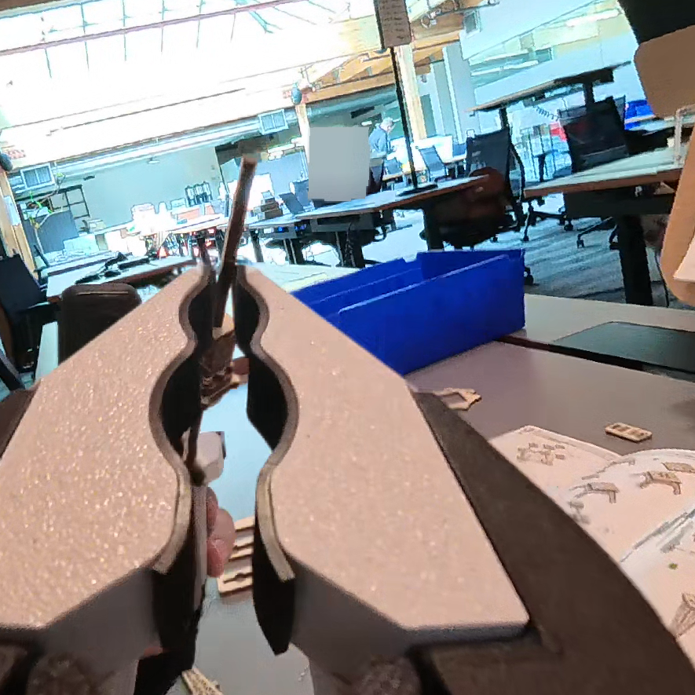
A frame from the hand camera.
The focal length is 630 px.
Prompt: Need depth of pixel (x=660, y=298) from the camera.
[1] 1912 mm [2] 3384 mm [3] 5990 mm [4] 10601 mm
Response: [2] 3384 mm

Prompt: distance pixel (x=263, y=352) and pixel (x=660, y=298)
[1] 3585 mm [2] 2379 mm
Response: [1] 3585 mm

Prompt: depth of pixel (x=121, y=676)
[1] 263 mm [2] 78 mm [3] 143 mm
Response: [2] 78 mm

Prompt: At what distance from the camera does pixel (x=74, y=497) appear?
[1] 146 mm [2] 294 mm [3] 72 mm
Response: [3] 72 mm

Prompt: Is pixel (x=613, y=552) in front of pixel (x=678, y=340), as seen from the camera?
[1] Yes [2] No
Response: [1] Yes

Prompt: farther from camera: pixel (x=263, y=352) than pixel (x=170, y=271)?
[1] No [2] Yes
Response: [1] No

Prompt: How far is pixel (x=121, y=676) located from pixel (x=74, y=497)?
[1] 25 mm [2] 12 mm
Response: [1] 25 mm

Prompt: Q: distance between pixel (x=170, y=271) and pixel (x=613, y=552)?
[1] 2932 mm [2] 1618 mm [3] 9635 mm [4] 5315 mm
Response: [1] 2932 mm

